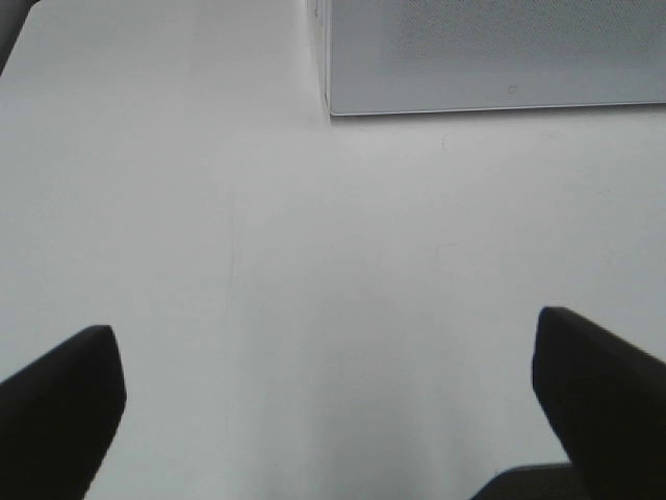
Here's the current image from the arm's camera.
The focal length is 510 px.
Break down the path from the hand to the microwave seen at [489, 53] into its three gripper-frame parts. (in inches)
right by 5.7, up by 2.1, forward by 14.8
